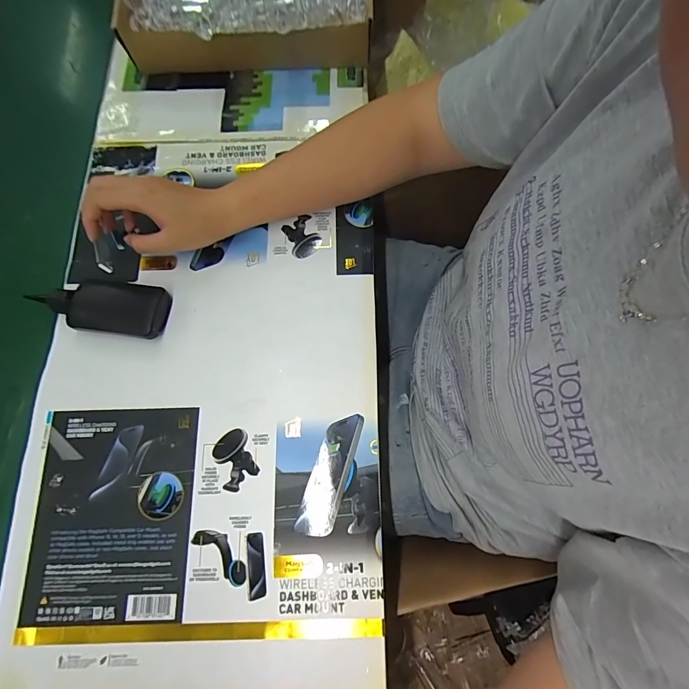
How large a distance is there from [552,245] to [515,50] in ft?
0.509

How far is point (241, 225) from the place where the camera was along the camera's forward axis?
1.330 feet

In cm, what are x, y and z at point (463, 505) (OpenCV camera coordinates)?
(13.7, 18.5, 42.4)

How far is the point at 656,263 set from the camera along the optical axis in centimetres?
20.0

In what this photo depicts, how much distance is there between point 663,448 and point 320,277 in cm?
32.1

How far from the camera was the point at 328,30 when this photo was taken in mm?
454

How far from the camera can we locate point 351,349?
39.1 cm

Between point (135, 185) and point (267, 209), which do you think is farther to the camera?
point (267, 209)

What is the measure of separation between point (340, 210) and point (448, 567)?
459 millimetres

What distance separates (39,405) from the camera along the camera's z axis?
384 millimetres

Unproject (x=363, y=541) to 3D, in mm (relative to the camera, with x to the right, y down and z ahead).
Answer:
(17, 177, 335)

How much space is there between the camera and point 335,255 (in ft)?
1.368

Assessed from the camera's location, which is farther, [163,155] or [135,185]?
[163,155]

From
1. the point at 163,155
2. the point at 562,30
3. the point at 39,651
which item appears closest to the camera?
the point at 562,30

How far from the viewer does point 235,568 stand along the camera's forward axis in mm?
335

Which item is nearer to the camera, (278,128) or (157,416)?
(157,416)

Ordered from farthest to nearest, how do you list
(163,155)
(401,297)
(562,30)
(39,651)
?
(401,297), (163,155), (39,651), (562,30)

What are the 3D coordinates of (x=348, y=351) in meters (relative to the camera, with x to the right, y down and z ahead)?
(0.005, 0.008, 0.391)

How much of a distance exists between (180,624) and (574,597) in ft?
1.085

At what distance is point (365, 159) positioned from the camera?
0.394 metres

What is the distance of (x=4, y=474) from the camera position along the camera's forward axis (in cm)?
43.1

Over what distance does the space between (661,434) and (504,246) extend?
17.7 cm

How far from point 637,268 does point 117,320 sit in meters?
0.433
